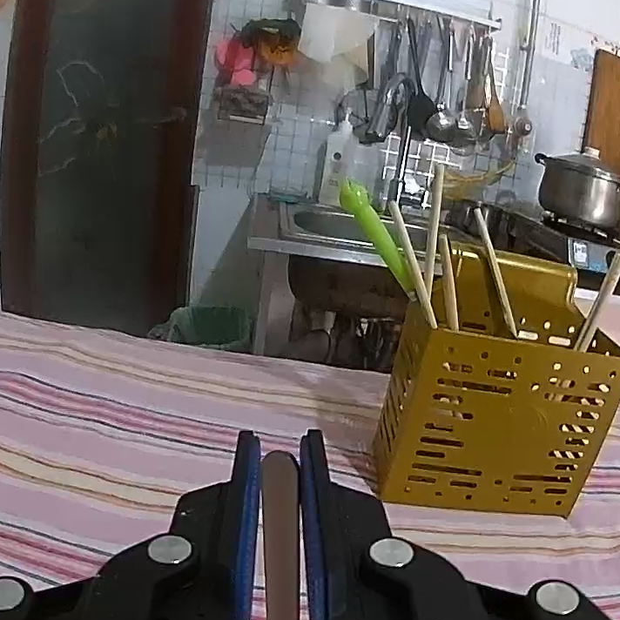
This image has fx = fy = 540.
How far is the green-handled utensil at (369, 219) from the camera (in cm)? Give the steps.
Actual size ~ 7.3 cm
Endpoints: (343, 184), (410, 274)
Size in pixels = sqrt((410 - 343)**2 + (274 - 184)**2) = 112 px
Depth = focal length * actual size / size in pixels = 540 * 7.3 / 112 = 35.2 cm
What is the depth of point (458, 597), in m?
0.060
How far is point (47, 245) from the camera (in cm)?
162.9
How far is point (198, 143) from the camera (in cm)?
150.6
